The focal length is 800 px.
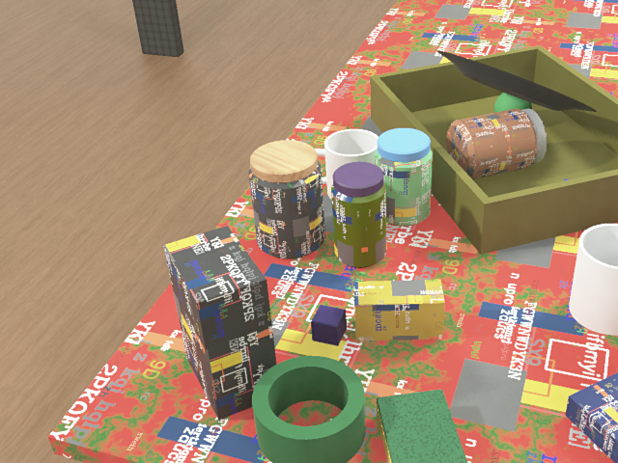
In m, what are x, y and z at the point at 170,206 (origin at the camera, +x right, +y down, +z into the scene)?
(-0.468, -0.083, 2.695)

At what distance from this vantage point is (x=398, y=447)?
2.369ft

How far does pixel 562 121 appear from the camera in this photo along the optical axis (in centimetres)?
125.6

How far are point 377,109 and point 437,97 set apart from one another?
11.6 cm

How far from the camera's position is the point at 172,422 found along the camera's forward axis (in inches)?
31.38

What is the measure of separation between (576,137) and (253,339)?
689mm

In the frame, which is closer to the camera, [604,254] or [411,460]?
[411,460]

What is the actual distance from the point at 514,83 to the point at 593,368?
410 mm

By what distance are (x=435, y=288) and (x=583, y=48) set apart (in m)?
0.835

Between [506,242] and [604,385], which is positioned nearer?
[604,385]

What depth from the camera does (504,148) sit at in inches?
42.62

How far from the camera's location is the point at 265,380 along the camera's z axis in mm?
771

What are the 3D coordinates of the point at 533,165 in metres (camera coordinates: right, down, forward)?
(0.324, -0.096, 1.152)

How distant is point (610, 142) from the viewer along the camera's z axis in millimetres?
1171

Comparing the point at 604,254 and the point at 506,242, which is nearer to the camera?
the point at 604,254

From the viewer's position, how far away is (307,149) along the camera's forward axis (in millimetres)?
976

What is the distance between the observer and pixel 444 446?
72.0 cm
